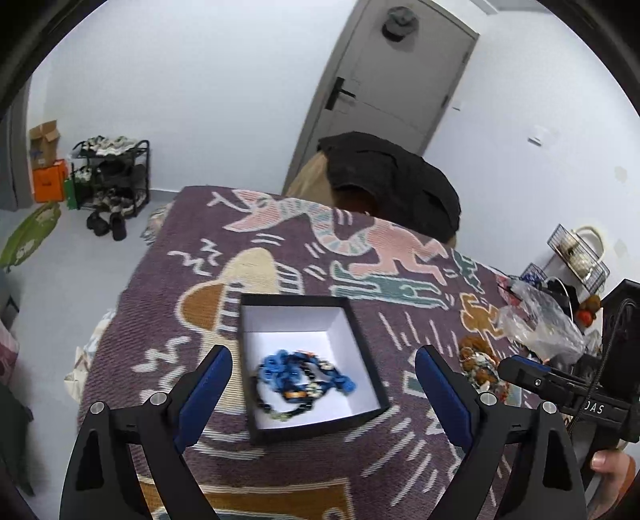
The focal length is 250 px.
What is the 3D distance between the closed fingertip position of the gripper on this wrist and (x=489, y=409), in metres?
0.091

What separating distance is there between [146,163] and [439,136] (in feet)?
6.694

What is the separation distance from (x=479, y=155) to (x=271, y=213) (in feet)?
4.350

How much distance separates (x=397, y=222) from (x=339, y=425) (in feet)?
2.004

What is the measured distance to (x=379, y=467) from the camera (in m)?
0.173

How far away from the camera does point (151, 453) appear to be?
42 mm

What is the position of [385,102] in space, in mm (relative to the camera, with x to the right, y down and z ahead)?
(413, -1148, 1272)

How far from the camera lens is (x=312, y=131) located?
137.6cm

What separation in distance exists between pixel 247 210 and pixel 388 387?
1.102ft

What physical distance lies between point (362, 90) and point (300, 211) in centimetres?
135.2

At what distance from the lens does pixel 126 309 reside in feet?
0.600

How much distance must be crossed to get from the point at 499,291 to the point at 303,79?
1.486m

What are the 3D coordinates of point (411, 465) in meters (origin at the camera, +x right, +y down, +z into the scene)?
(0.089, 0.185, 0.180)

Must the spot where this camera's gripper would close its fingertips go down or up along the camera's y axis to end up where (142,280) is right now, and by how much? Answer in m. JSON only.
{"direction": "up", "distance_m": 0.033}

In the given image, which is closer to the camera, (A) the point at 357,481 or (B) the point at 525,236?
(A) the point at 357,481

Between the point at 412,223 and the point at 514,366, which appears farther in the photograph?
the point at 412,223

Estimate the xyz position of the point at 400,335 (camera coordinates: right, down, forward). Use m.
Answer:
(0.104, 0.076, 0.310)

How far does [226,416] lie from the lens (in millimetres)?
171

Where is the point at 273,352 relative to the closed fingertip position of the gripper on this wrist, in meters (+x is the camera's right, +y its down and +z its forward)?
(-0.048, 0.038, 0.100)

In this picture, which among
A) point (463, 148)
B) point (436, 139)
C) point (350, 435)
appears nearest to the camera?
point (350, 435)

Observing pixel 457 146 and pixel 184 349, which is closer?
pixel 184 349

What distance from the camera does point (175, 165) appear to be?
1345 millimetres

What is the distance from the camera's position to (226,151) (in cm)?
137.0

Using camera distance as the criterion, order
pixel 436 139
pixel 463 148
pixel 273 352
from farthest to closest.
pixel 436 139
pixel 463 148
pixel 273 352

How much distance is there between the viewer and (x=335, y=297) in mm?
237

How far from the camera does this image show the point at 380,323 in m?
0.314

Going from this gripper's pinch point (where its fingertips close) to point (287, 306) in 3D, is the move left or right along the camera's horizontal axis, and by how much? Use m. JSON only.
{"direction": "left", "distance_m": 0.031}
